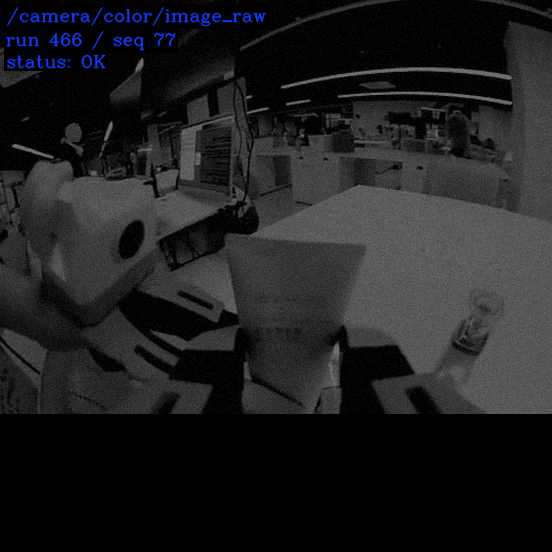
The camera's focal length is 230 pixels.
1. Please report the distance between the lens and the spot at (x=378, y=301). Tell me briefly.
Approximately 0.369 metres.
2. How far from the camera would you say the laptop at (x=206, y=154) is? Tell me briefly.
Roughly 0.671 metres from the viewpoint.
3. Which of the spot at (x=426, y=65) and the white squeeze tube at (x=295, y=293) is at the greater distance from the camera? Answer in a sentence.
The spot at (x=426, y=65) is further away.
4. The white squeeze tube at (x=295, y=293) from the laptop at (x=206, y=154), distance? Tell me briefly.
About 0.644 metres.
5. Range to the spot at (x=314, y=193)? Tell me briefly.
3.070 metres or so.
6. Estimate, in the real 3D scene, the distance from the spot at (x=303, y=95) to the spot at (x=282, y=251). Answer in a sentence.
That's roughly 5.804 metres.
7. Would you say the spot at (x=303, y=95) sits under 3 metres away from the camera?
No
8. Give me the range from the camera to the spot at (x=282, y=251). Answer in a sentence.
I'd estimate 0.098 metres.
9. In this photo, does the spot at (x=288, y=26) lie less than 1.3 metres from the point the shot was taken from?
No
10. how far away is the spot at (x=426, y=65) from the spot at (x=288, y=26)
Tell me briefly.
Approximately 2.760 metres.
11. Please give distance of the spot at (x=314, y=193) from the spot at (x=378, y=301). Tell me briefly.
Looks like 2.745 metres.
